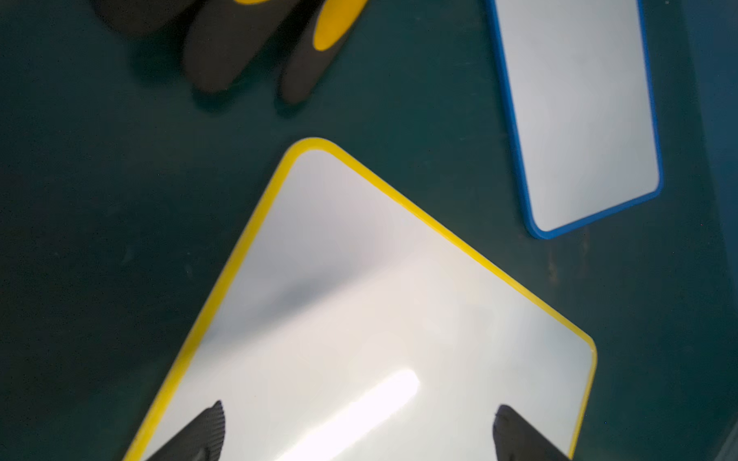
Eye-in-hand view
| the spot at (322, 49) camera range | 14 cm |
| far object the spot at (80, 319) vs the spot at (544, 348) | the spot at (544, 348) |
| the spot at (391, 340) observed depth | 17 cm |
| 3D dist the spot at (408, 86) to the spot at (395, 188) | 6 cm |
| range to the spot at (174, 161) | 12 cm |
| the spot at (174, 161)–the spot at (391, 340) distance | 15 cm |
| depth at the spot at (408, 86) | 18 cm |
